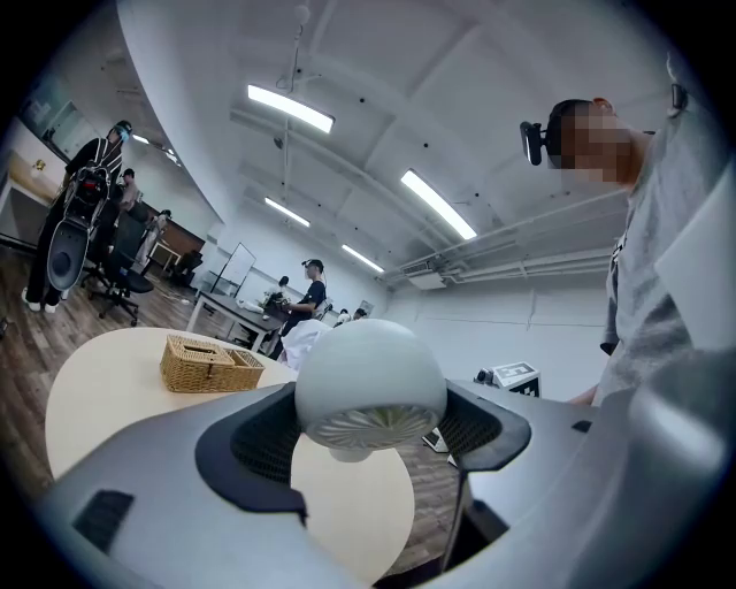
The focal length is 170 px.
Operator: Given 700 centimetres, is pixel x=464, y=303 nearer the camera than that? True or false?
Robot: true
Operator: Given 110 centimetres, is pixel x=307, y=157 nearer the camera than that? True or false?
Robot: false
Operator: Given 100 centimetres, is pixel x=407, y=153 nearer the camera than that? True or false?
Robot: false
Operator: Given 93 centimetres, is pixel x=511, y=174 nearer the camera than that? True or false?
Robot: false
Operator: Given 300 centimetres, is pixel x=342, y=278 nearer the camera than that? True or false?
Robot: false
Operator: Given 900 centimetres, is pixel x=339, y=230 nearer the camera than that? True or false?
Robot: true
